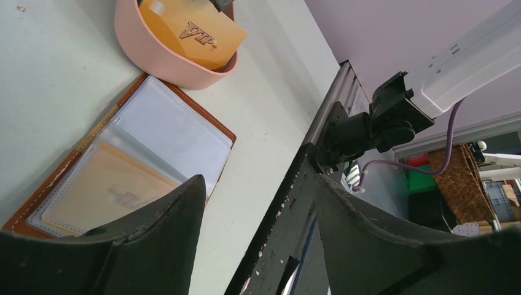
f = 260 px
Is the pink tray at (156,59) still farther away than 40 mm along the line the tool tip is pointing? Yes
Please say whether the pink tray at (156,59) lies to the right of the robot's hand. No
